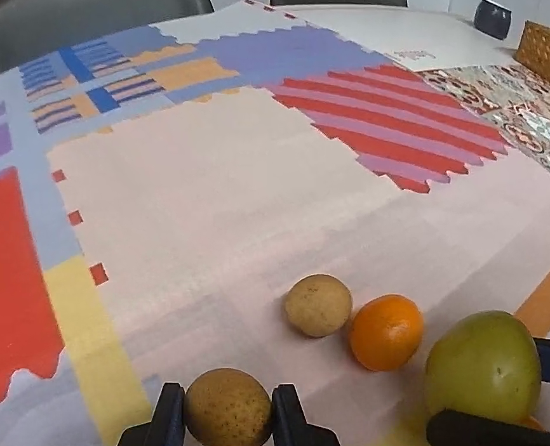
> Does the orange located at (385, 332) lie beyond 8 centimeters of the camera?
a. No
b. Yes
b
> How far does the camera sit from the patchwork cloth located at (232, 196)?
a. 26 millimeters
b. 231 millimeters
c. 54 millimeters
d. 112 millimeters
b
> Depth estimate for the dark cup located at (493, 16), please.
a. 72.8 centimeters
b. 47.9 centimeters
a
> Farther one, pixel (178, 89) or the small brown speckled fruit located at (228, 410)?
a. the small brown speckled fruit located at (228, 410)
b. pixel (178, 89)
b
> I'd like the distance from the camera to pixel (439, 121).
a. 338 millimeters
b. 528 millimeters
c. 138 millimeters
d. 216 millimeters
a
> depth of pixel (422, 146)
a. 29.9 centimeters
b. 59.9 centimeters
a
